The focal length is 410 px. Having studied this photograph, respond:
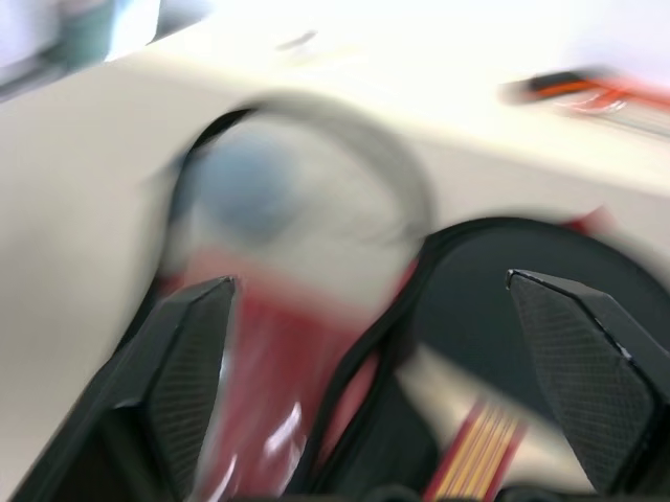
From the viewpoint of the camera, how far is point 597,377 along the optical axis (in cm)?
7.1

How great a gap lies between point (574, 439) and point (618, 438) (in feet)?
0.041

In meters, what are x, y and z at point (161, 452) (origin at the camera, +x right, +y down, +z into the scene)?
(-0.026, 0.031, 0.063)

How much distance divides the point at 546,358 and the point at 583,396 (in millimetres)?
14

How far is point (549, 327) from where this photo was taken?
87mm

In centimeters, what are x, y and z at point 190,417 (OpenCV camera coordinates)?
(-2.4, 3.0, 7.2)

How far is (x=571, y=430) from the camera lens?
7.8cm

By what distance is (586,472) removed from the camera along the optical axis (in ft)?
0.241

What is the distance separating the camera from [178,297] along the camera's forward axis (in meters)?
0.083

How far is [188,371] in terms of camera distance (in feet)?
0.238

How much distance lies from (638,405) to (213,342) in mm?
75

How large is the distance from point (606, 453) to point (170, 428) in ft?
0.235

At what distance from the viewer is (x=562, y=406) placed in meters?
0.082

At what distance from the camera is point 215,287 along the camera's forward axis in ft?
0.296

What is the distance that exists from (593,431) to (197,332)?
7.3 cm

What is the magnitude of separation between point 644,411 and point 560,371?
0.071 feet

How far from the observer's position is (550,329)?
87 millimetres

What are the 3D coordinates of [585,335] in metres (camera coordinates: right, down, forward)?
(0.046, 0.016, 0.074)
